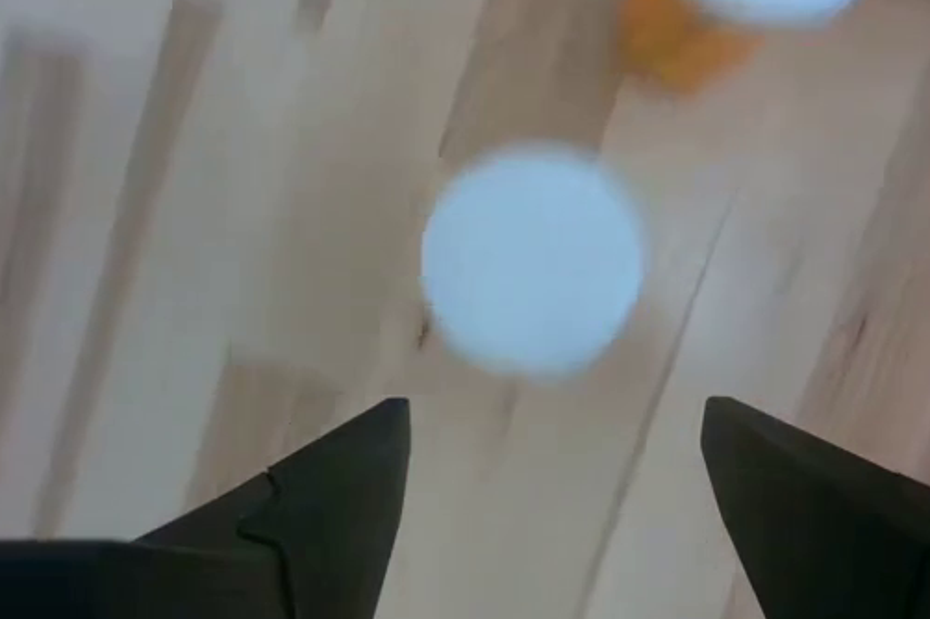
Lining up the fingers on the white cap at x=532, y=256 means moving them 0.004 m to the left and 0.025 m up.
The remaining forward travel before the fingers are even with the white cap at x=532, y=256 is 0.019 m.
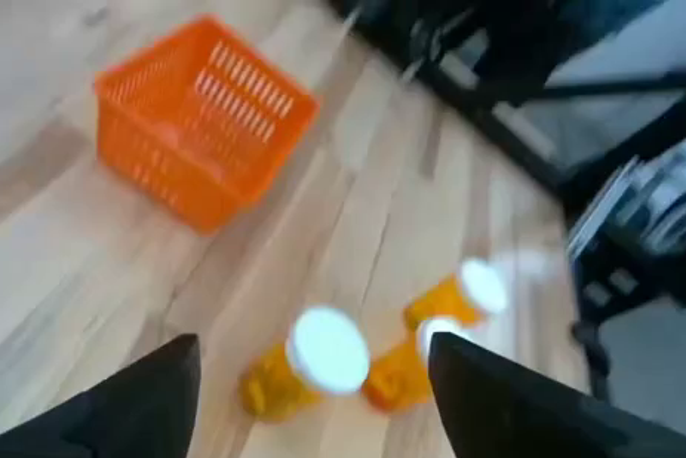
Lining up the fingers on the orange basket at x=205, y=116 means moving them 0.068 m to the left and 0.041 m up.
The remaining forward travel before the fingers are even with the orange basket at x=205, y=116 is 0.306 m.
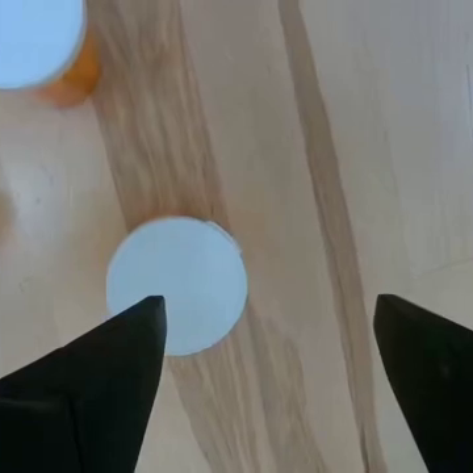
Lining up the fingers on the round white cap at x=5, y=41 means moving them 0.073 m to the left and 0.067 m up.
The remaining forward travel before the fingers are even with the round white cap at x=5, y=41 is 0.030 m.
